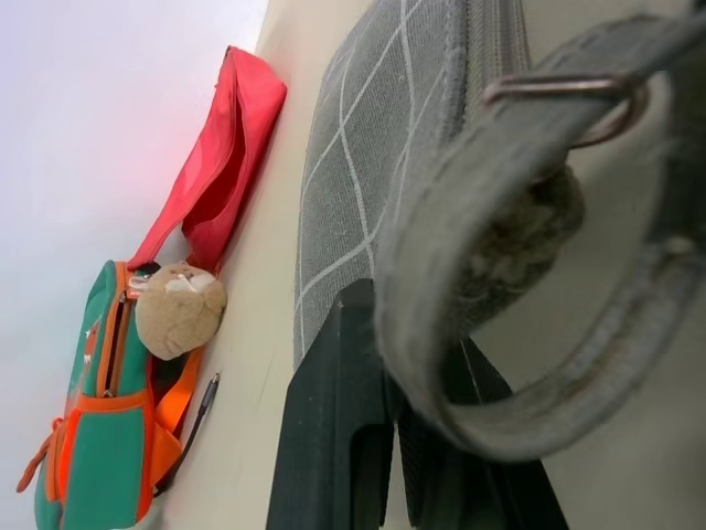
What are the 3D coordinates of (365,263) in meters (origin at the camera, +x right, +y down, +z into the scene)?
(0.003, -0.001, 0.105)

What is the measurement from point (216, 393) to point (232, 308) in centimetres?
6.3

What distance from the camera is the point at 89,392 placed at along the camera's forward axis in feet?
1.089

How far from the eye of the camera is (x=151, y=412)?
1.131ft

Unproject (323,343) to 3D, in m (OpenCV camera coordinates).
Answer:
(-0.004, 0.012, 0.069)

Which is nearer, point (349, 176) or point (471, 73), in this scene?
point (471, 73)

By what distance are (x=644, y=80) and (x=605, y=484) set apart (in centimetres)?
7.3

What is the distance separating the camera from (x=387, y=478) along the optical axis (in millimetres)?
66

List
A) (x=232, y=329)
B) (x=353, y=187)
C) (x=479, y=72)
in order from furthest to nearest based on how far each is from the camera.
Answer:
(x=232, y=329) > (x=353, y=187) > (x=479, y=72)

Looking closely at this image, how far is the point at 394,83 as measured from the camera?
123 mm

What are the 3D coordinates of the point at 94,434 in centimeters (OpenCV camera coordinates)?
(-19.2, 12.4, 32.5)

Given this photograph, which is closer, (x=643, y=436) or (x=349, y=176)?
(x=643, y=436)

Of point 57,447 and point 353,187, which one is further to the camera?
point 57,447

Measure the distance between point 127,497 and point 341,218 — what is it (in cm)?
32.4

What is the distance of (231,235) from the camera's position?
39.5 cm

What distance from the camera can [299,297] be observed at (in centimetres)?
12.5

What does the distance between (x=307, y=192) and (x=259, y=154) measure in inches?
9.31

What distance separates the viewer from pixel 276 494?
0.178 feet

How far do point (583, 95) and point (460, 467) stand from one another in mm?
57

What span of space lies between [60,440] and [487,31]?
40.2 centimetres

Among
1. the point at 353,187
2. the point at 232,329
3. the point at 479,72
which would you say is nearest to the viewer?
the point at 479,72

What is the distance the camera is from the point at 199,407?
31.2 centimetres

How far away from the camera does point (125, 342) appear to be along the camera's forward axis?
0.346m
